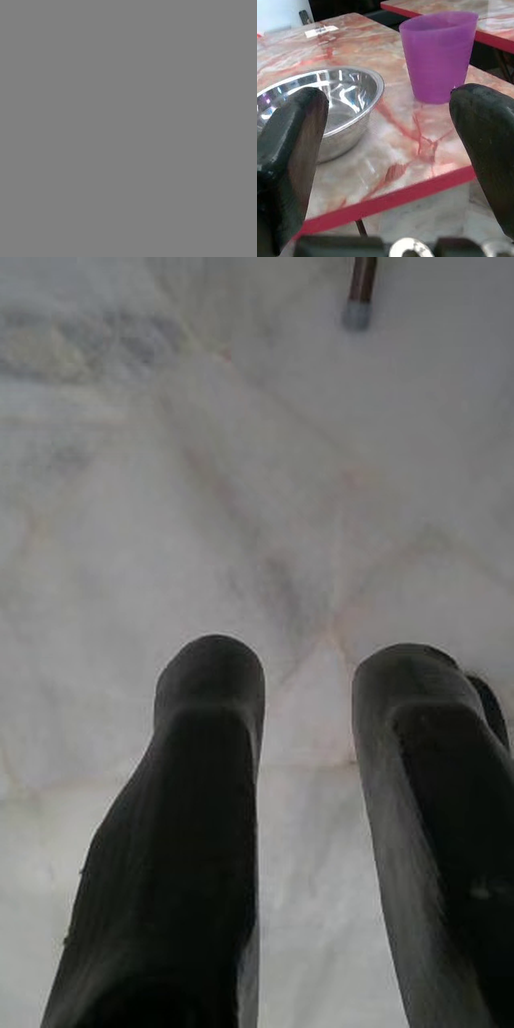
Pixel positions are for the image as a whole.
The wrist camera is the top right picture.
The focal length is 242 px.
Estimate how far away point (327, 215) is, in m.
0.194
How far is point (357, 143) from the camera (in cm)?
25.0
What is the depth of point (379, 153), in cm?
23.5
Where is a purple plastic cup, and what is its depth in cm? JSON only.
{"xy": [439, 56], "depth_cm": 24.7}
